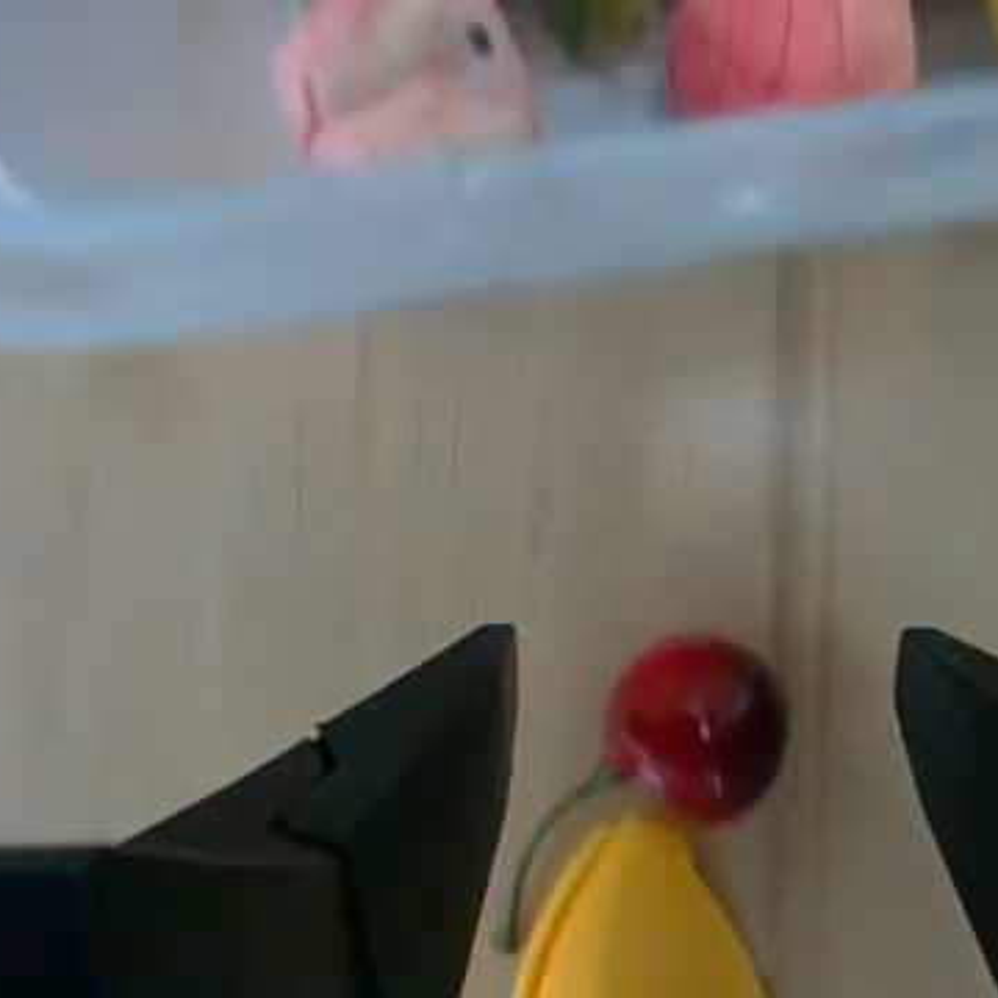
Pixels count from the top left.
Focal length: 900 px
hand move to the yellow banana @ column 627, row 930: left: 1.0 centimeters; down: 3.8 centimeters; back: 0.4 centimeters
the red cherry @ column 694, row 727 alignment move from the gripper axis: left: 0.1 centimeters; down: 1.2 centimeters
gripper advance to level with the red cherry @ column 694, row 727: 0.5 centimeters
